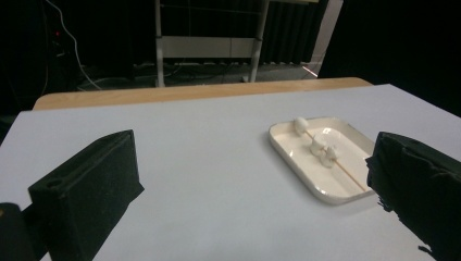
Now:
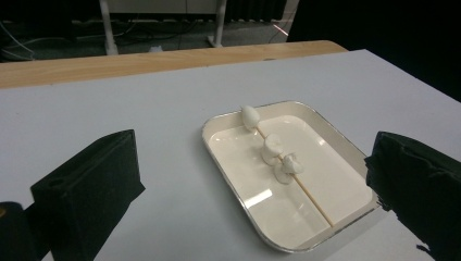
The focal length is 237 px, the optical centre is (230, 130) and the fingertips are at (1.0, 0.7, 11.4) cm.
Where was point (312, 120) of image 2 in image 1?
[345, 130]
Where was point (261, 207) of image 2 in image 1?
[314, 179]
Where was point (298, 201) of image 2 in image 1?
[338, 178]
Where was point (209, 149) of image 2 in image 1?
[276, 142]
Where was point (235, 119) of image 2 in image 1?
[289, 126]
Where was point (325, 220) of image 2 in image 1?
[360, 190]
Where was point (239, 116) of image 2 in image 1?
[292, 125]
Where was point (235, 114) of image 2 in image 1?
[289, 123]
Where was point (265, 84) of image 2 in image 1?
[307, 106]
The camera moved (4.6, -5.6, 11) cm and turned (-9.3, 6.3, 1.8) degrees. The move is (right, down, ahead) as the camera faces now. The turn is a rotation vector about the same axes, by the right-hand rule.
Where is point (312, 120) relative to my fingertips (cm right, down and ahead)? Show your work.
Match in image 1: (345, 130)
Lens distortion: small
Corrected for the turn = (345, 130) rotated by (9.3, -6.3, -1.8) degrees = (315, 89)
Shift in y = 89 - 120 = -31 px
Pixels from centre = 89 - 130 = -41 px
Depth = (focal length * move down - pixels from centre * move ahead) / shift = (237 * (-5.6) - (-41) * 11) / (-31) = (-1327.2 - (-451)) / (-31) = -876.2 / (-31) = 28.3 cm
Right of the camera = (x - centre x) * depth / focal length = (312 - 230) * 28.3 / 237 = 9.8 cm
Down from the camera = (y - centre y) * depth / focal length = (120 - 130) * 28.3 / 237 = -1.2 cm
Offset = (right, down, depth) - fingertips = (9.8, -1.2, 28.3) - (1.0, 0.7, 11.4) = (8.8, -1.9, 16.9) cm
Between the fingers? no
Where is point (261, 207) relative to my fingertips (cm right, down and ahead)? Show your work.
Match in image 1: (314, 179)
Lens distortion: small
Corrected for the turn = (314, 179) rotated by (9.3, -6.3, -1.8) degrees = (285, 137)
Shift in y = 137 - 207 = -70 px
Pixels from centre = 137 - 130 = 7 px
Depth = (focal length * move down - pixels from centre * move ahead) / shift = (237 * (-5.6) - 7 * 11) / (-70) = (-1327.2 - 77) / (-70) = -1404.2 / (-70) = 20.1 cm
Right of the camera = (x - centre x) * depth / focal length = (261 - 230) * 20.1 / 237 = 2.6 cm
Down from the camera = (y - centre y) * depth / focal length = (207 - 130) * 20.1 / 237 = 6.5 cm
Offset = (right, down, depth) - fingertips = (2.6, 6.5, 20.1) - (1.0, 0.7, 11.4) = (1.6, 5.8, 8.7) cm
Between the fingers? no
